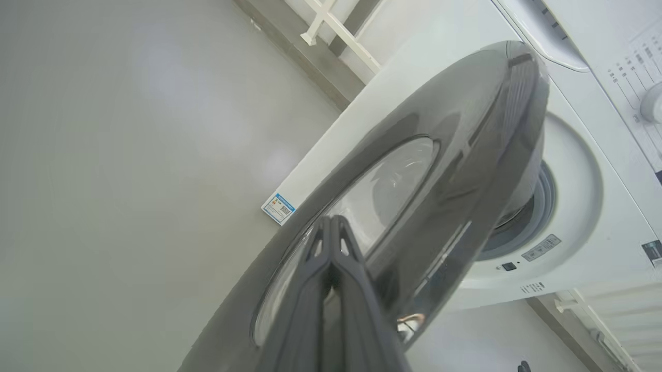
Comparing how far point (72, 282) and point (104, 216) are from the camera, the nearer is point (72, 282).
In terms of distance to the camera, between point (61, 272) and point (63, 89) the larger belongs to point (63, 89).
Point (84, 101) appears at a camera distance of 0.618m.
The distance separating point (104, 216) and point (63, 89) is roughly 0.364m.
As the crow flies, point (72, 282) to point (138, 282) is 0.110m.
A string stretched from point (84, 101) to point (164, 348) would measure 0.637m.
